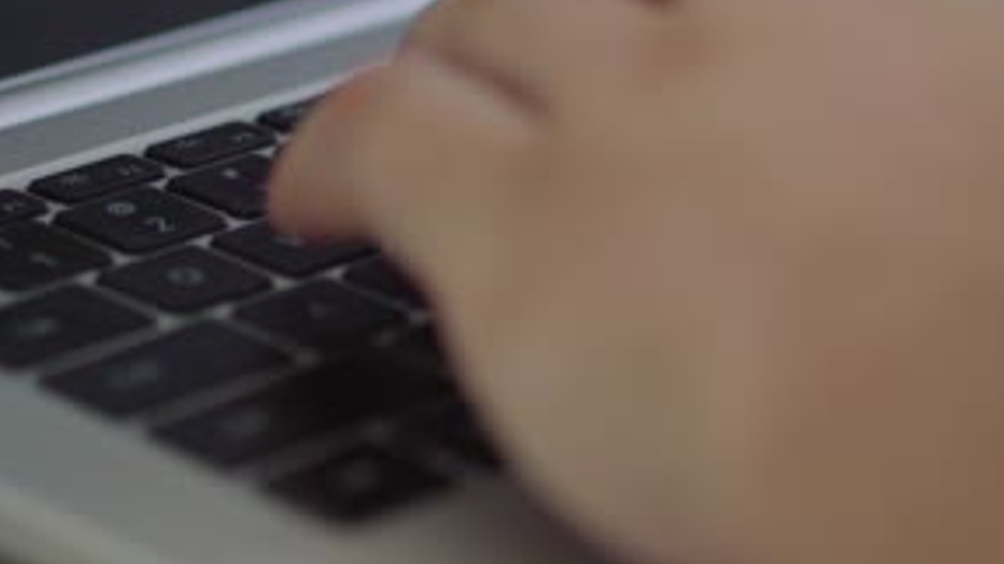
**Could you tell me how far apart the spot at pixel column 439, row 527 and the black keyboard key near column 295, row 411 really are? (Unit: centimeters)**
2.6 cm

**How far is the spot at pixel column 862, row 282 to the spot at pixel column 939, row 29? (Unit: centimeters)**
3.2 cm

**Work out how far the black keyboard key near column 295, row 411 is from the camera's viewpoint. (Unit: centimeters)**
37.0 cm

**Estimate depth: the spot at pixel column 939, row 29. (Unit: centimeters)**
34.8 cm

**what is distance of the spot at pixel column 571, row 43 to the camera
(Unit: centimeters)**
36.3 cm

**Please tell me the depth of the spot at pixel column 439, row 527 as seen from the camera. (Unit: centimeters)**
35.3 cm

